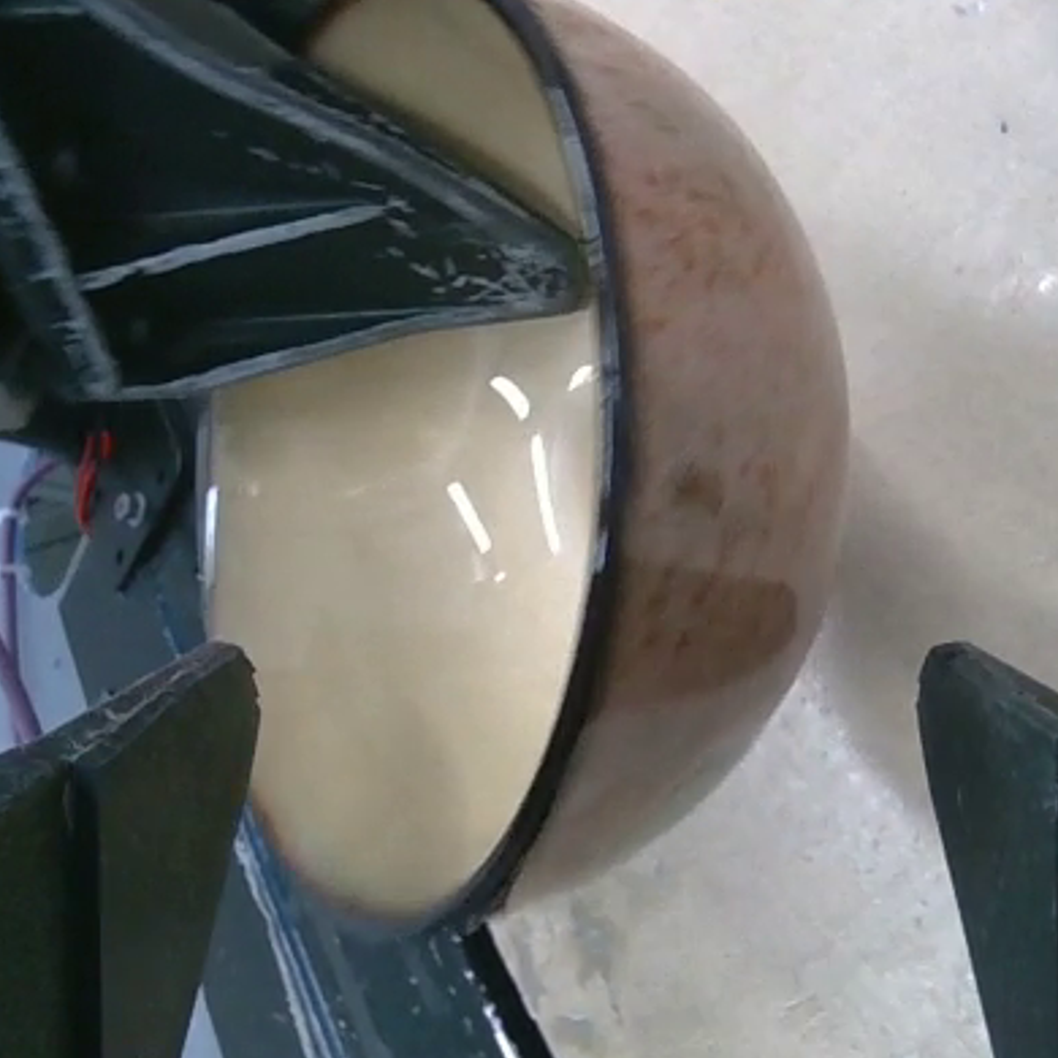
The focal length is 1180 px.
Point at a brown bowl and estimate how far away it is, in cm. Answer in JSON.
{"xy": [524, 503], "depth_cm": 20.5}
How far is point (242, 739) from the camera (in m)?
0.144
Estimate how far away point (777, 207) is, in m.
0.134
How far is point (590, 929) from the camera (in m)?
0.278
